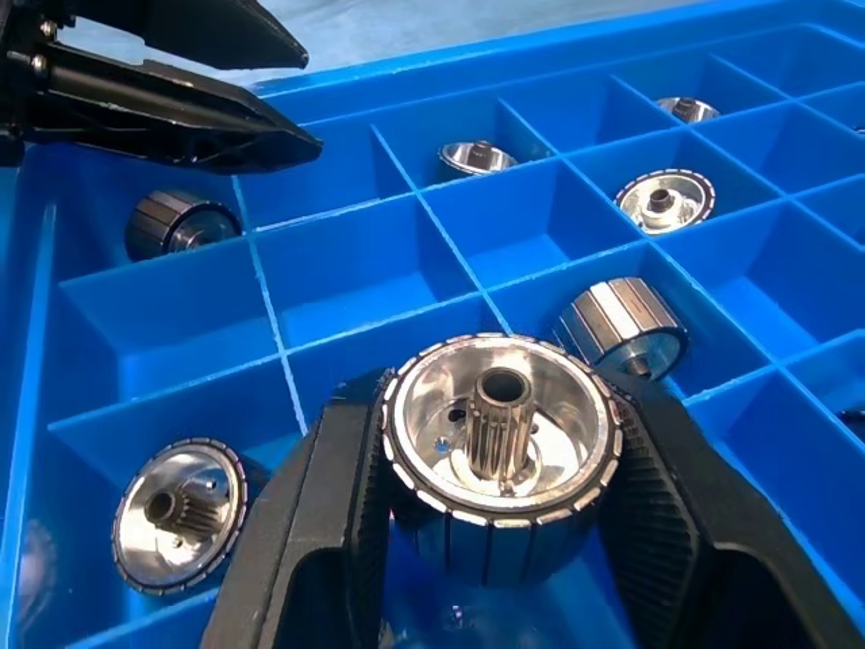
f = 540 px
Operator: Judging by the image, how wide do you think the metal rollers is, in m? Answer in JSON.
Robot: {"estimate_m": 0.031}
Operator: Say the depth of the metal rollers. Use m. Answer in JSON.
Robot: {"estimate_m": 0.078}
